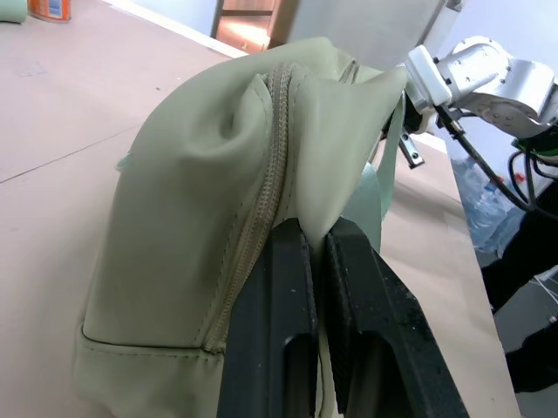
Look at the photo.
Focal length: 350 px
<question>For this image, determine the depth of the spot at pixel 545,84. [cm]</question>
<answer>It's roughly 33.0 centimeters from the lens.</answer>
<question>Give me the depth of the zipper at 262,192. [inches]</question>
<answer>Looks like 3.7 inches.</answer>
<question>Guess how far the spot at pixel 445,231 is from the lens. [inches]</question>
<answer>Roughly 15.7 inches.</answer>
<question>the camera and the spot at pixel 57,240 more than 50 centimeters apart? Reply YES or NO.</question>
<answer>NO.</answer>
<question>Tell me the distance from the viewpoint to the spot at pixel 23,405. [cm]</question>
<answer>Estimated at 13.5 centimeters.</answer>
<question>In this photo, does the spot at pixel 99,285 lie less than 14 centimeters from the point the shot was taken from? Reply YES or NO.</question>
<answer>YES.</answer>
